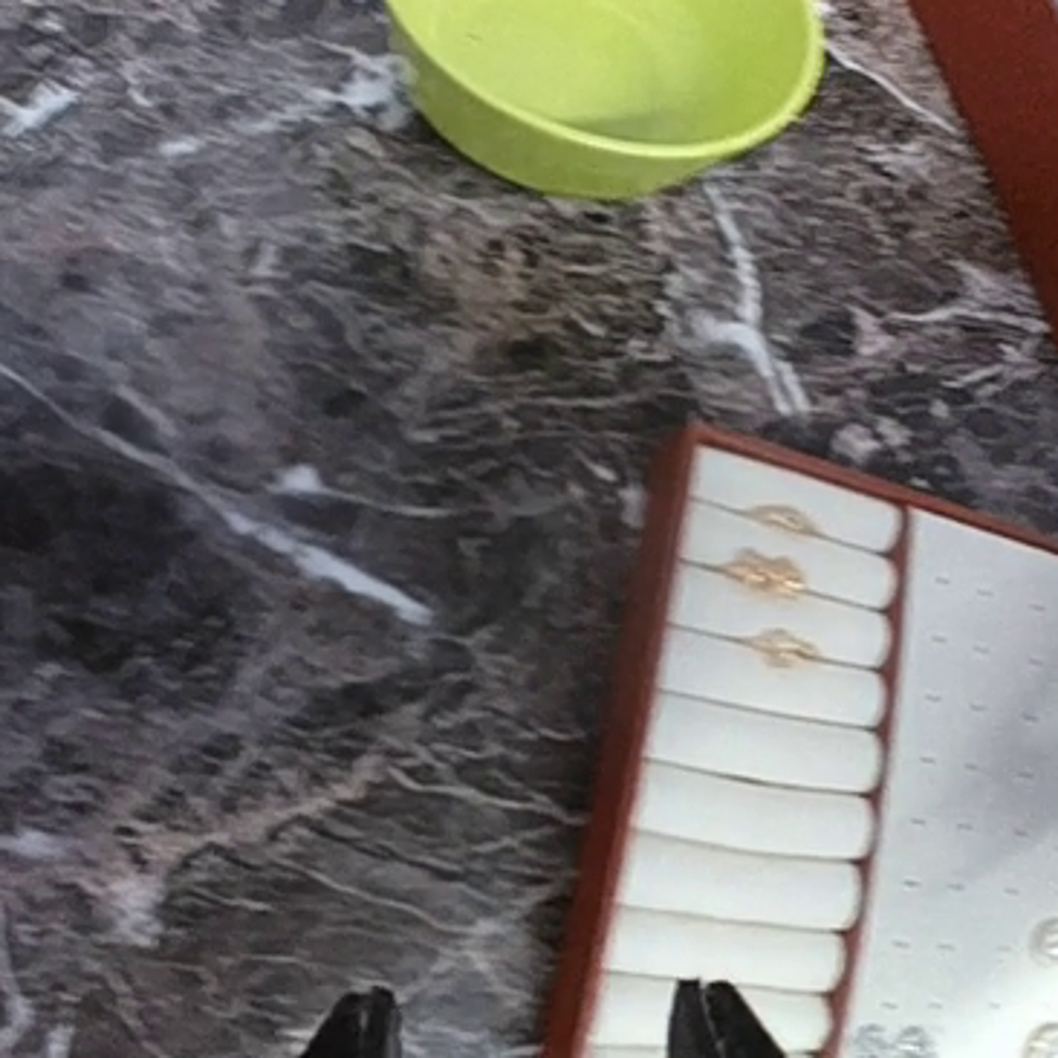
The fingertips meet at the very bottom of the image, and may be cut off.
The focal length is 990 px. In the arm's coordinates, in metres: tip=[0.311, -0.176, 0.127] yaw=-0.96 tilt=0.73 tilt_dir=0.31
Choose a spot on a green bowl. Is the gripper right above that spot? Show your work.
Green bowl: pixel (602, 15)
Where the gripper would land: (400, 902)
Offset right in the image ≈ 0.051 m
Offset up in the image ≈ 0.230 m
Image right, in the arm's axes = (cos(yaw), sin(yaw)) = (cos(-0.96), sin(-0.96)) = (0.574, -0.819)
Image up, in the arm's axes = (-sin(yaw), cos(yaw)) = (0.819, 0.574)
Move = offset right × image right + offset up × image up = 0.051 × (0.574, -0.819) + 0.230 × (0.819, 0.574) = (0.218, 0.090) m
Target = tip + move = (0.311, -0.176) + (0.218, 0.090) = (0.529, -0.086) m
Distance to move = √(0.218² + 0.090²) = 0.236 m
Lined up (within 0.02 m)? 0.236 ≥ 0.02, so no
